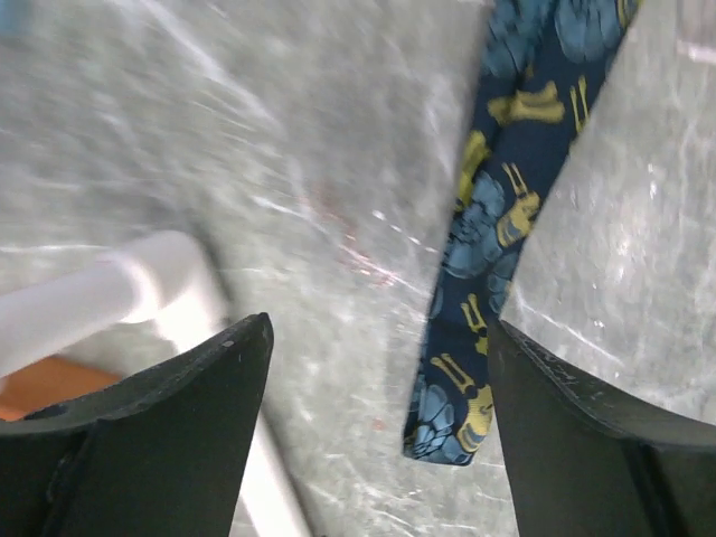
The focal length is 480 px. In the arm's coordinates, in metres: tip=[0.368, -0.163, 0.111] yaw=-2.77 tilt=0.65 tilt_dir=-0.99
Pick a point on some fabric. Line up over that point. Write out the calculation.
Fabric: at (552, 44)
Spot straight below the gripper: (415, 261)
Offset right in the image ≈ 0.054 m
Offset up in the image ≈ 0.096 m
Image right, in the arm's axes = (cos(yaw), sin(yaw)) = (cos(-2.77), sin(-2.77)) = (-0.932, -0.363)
Image up, in the arm's axes = (-sin(yaw), cos(yaw)) = (0.363, -0.932)
Move = offset right × image right + offset up × image up = 0.054 × (-0.932, -0.363) + 0.096 × (0.363, -0.932) = (-0.015, -0.109) m
Goal = tip + move = (0.368, -0.163) + (-0.015, -0.109) = (0.353, -0.272) m
Length of the move = √((-0.015)² + (-0.109)²) = 0.110 m
Lined up to begin with (within 0.02 m)? 0.110 ≥ 0.02, so no
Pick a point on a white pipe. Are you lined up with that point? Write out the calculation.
White pipe: at (150, 282)
Spot straight below the gripper: (415, 261)
Offset right in the image ≈ -0.106 m
Offset up in the image ≈ -0.002 m
Image right, in the arm's axes = (cos(yaw), sin(yaw)) = (cos(-2.77), sin(-2.77)) = (-0.932, -0.363)
Image up, in the arm's axes = (-sin(yaw), cos(yaw)) = (0.363, -0.932)
Move = offset right × image right + offset up × image up = -0.106 × (-0.932, -0.363) + (-0.002) × (0.363, -0.932) = (0.098, 0.040) m
Goal = tip + move = (0.368, -0.163) + (0.098, 0.040) = (0.466, -0.123) m
Length of the move = √(0.098² + 0.040²) = 0.106 m
Lined up (within 0.02 m)? 0.106 ≥ 0.02, so no
